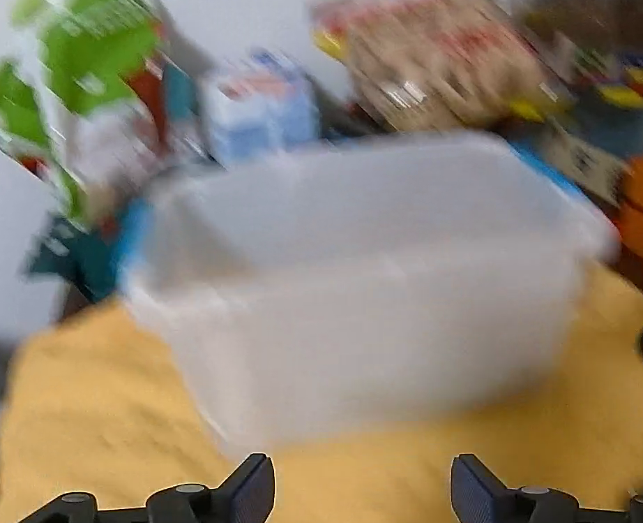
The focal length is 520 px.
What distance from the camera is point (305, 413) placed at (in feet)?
0.98

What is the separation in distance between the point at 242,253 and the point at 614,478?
316 millimetres

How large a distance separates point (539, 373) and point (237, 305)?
0.21m

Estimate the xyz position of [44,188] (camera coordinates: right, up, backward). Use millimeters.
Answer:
(-372, 111, -631)

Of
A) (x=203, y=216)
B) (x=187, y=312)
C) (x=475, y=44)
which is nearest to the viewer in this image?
(x=187, y=312)

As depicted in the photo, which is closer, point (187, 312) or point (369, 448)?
point (187, 312)

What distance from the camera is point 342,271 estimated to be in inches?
9.71

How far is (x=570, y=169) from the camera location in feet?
2.29

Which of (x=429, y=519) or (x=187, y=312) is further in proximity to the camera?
(x=429, y=519)

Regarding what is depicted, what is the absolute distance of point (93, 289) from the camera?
1.668 ft

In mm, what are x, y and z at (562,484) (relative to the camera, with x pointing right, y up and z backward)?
(144, -130, -266)

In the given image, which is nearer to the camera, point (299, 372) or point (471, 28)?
point (299, 372)

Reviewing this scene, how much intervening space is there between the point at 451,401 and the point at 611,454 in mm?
113

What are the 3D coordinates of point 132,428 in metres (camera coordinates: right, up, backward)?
(-0.139, -0.116, -0.348)

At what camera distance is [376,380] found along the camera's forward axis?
11.65 inches

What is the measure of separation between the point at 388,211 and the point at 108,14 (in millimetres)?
357

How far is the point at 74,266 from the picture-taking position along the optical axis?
0.50 metres

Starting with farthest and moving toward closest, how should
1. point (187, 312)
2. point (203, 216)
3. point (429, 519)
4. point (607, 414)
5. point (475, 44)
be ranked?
point (475, 44) → point (203, 216) → point (607, 414) → point (429, 519) → point (187, 312)

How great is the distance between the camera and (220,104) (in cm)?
49.4

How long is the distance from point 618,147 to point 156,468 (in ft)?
2.08

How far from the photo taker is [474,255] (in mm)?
251

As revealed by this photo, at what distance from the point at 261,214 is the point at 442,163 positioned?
14.7 cm

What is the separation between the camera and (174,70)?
51.3cm
